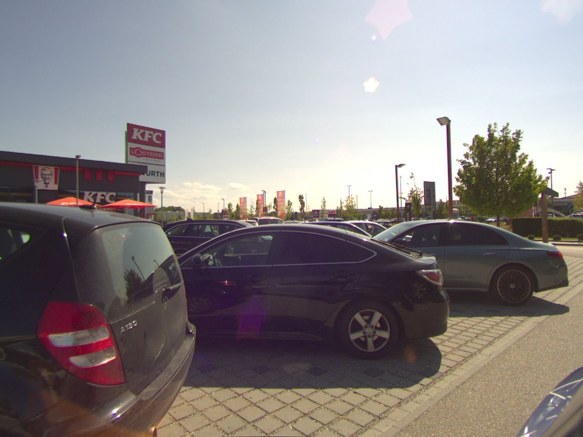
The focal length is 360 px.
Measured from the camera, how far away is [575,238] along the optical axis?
24492 mm

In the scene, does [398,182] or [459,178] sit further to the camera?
[398,182]

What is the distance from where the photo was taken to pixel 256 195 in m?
64.7

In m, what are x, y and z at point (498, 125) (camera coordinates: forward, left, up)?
(15.15, -8.38, 3.63)

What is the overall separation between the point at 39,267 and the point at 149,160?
7201cm

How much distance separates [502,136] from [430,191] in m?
31.0

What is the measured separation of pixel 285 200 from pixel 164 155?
30.2 meters

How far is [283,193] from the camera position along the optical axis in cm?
5765

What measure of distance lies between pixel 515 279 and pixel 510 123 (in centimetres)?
1110

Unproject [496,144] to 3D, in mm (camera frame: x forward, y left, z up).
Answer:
(15181, -8294, 2912)

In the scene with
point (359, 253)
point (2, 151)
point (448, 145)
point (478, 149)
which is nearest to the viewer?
point (359, 253)

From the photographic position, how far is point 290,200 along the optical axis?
179 feet

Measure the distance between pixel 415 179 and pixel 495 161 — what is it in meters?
22.9

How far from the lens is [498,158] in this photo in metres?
15.5

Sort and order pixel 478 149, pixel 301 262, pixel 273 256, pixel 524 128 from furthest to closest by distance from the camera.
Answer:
pixel 478 149 → pixel 524 128 → pixel 301 262 → pixel 273 256

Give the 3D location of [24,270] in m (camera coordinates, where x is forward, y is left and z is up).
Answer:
(2.95, 2.27, -0.43)

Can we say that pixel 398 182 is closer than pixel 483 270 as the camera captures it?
No

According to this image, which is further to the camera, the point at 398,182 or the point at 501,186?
the point at 398,182

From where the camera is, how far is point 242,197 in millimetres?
70548

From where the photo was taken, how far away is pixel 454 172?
1701cm

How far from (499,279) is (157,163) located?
71.7 metres

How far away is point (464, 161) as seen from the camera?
16.0 metres

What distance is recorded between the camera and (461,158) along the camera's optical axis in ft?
52.7
